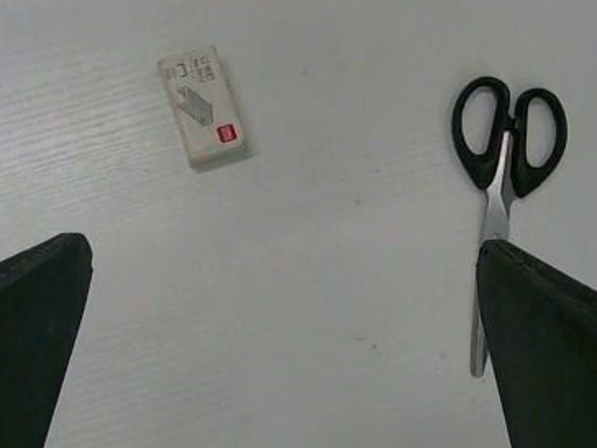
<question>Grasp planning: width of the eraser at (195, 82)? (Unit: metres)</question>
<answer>0.029m</answer>
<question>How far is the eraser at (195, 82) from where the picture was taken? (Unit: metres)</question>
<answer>0.316m</answer>
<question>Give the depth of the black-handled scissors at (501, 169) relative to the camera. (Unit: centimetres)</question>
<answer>34.2cm</answer>
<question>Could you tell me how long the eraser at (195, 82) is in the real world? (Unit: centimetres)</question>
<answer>5.6cm</answer>
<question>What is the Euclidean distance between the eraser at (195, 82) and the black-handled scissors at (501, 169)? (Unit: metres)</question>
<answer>0.166m</answer>
